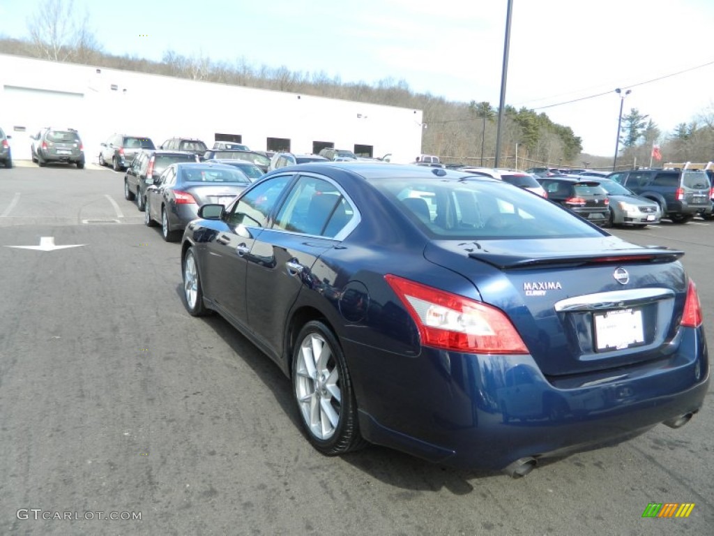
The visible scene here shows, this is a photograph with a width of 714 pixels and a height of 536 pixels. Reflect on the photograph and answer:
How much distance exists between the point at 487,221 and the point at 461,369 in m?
1.27

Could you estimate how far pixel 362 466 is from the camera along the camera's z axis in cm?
322

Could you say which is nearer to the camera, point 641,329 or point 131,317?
point 641,329

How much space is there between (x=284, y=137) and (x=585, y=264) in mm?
42205

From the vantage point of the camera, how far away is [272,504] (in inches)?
111

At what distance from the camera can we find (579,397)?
2559mm

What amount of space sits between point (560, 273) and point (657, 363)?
75cm

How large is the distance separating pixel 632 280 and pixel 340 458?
183 centimetres

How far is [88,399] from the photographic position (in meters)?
3.92

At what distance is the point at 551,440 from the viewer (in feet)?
8.29

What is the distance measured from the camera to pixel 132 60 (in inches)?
3061

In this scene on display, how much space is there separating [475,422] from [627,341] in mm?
910

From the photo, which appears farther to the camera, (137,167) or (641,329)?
(137,167)

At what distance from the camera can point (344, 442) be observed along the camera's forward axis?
10.2 feet

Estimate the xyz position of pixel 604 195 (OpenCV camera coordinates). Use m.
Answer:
(7.22, -2.10, 16.83)

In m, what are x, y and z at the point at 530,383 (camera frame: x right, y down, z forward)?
(0.75, 0.50, 2.48)

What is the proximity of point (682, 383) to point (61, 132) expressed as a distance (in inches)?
1206

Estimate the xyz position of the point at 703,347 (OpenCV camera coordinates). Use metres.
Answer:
(1.85, 0.42, 3.09)

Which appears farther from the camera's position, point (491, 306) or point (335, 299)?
point (335, 299)

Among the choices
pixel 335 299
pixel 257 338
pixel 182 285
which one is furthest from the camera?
pixel 182 285

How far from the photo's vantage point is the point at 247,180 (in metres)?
10.9

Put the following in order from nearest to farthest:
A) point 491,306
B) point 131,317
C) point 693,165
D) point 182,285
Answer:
point 491,306
point 131,317
point 182,285
point 693,165

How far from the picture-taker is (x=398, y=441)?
8.96 ft
